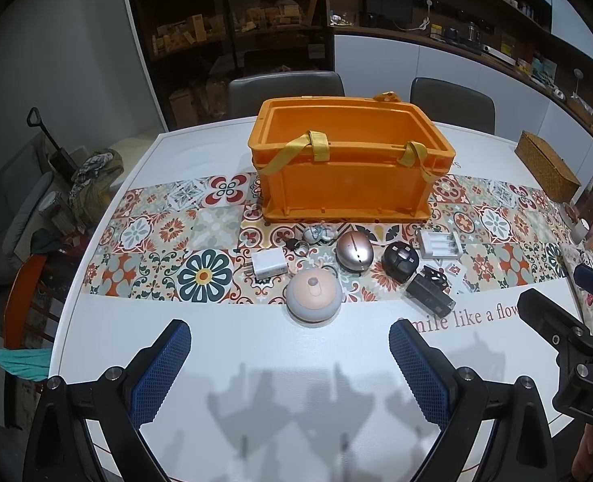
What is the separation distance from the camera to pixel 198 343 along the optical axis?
0.969 feet

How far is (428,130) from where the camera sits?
346 millimetres

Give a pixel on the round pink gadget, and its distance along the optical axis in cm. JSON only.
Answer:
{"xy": [313, 296], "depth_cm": 29.8}

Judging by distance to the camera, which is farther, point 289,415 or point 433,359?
point 289,415

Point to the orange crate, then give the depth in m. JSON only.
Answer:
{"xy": [346, 179], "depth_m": 0.347}

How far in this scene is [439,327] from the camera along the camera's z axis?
289 mm

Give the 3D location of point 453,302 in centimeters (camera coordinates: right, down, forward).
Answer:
(21.3, 8.0, 28.1)

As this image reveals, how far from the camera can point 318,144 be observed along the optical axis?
0.293 metres

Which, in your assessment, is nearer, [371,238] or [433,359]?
[433,359]

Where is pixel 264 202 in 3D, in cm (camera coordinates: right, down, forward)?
(-5.5, -6.6, 42.3)

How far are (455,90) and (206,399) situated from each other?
3.395ft

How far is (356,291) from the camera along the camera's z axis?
33.3 cm

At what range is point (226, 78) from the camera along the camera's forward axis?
1058 mm

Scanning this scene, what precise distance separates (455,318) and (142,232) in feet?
1.863

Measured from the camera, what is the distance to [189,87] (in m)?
1.046

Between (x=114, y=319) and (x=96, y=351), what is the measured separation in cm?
6.7

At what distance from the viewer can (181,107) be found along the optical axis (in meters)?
1.083

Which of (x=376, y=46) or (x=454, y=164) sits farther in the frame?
(x=376, y=46)

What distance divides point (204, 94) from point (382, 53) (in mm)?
894
